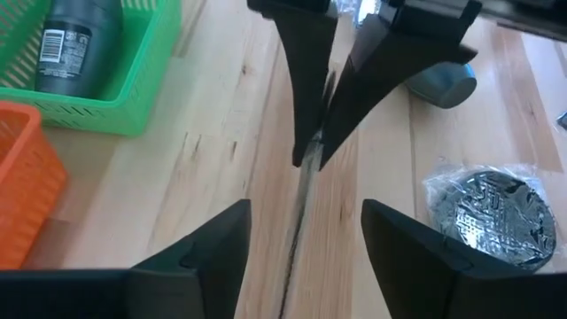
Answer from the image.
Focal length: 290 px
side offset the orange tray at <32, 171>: 14.3cm to the left
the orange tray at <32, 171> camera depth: 14.9cm
